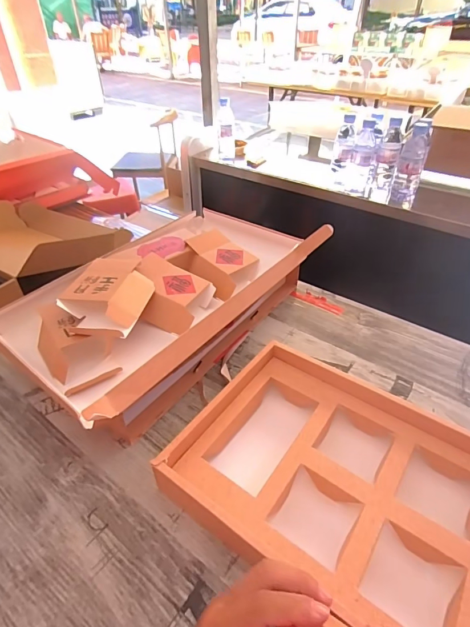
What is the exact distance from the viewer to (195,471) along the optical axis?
1.511 feet

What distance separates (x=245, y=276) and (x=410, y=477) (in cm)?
41.4

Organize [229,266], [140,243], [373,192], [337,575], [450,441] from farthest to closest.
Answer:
[373,192] > [140,243] > [229,266] > [450,441] > [337,575]

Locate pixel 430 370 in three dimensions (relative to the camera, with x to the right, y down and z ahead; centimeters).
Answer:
(34.1, 10.0, 64.4)

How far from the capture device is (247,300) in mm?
631

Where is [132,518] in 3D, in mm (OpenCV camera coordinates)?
(-127, 255, 459)

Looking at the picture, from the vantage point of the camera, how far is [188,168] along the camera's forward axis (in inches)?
52.81

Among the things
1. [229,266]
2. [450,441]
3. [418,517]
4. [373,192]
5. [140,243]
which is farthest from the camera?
[373,192]

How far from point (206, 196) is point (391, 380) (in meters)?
1.747

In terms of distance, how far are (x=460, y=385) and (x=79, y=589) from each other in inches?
24.19

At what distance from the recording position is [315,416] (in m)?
0.531

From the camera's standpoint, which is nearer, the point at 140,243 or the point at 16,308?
the point at 16,308

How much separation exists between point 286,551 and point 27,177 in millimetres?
1181

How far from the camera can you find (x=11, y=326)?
23.59 inches

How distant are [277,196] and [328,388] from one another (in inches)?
67.18

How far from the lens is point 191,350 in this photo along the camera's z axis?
55.3cm

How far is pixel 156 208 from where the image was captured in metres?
2.002

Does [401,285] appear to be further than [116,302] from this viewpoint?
Yes

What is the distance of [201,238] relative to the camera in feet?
2.513

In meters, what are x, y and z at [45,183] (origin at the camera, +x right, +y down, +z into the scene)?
(-0.606, -0.415, 1.182)

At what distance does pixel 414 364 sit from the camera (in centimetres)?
65.5

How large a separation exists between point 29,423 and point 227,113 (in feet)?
3.581
